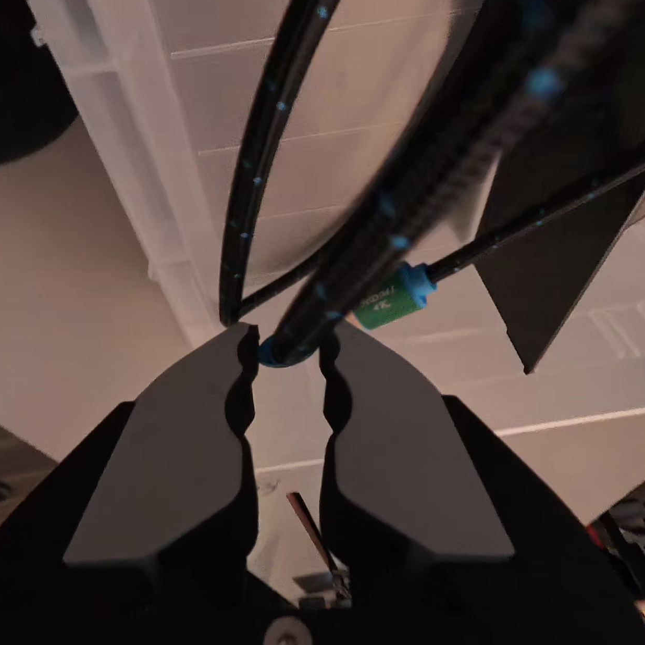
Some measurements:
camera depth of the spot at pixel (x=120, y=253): 8.0 inches
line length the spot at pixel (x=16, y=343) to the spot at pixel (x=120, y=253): 3.7 inches
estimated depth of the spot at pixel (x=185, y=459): 3.0 inches
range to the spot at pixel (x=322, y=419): 7.3 inches
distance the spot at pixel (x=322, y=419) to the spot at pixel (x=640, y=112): 5.7 inches
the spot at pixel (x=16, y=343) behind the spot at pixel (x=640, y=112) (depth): 4.2 inches
